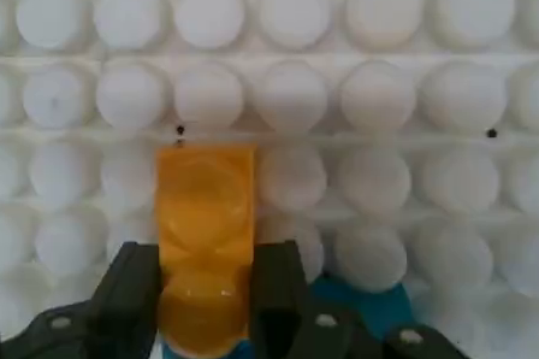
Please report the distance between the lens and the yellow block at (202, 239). 12.7 centimetres
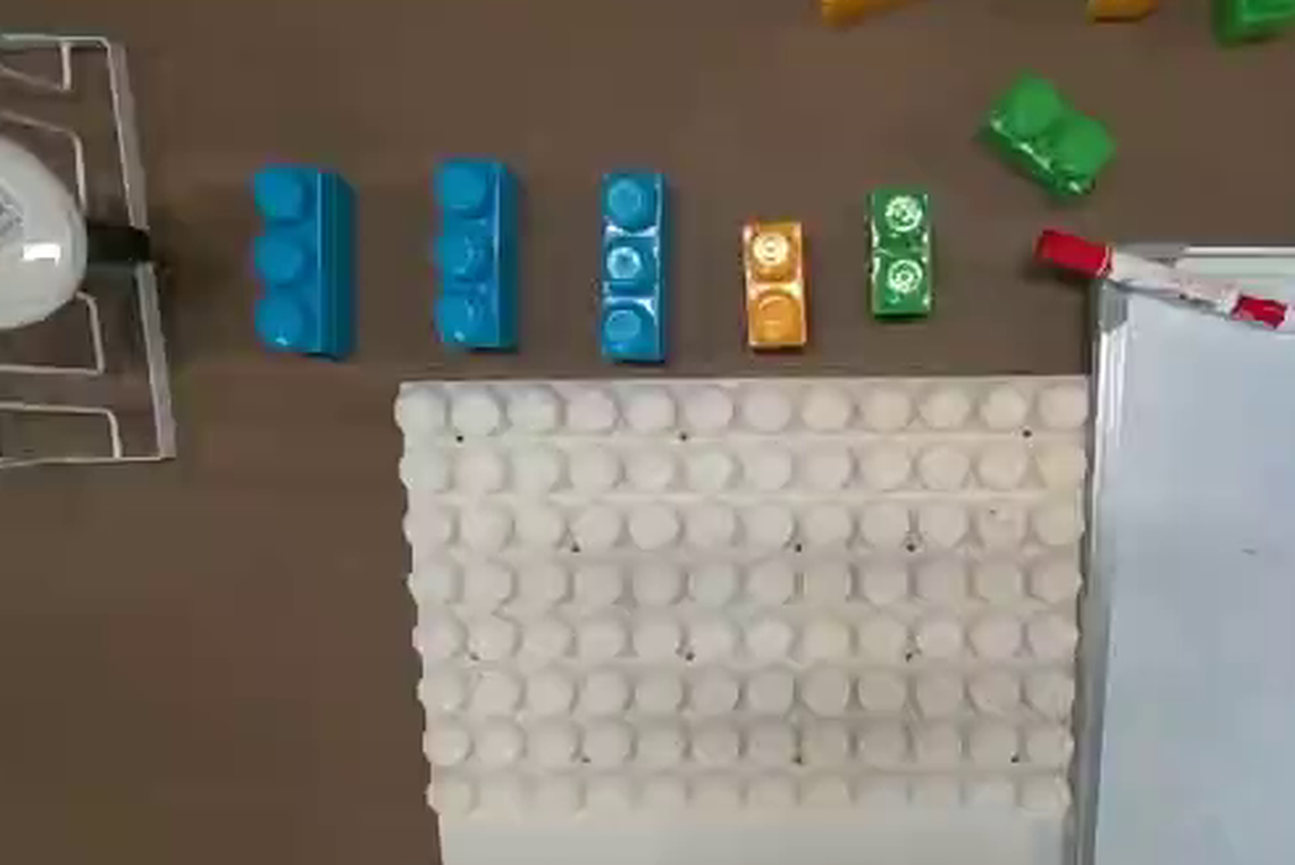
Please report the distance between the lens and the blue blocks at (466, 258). 51.6 centimetres
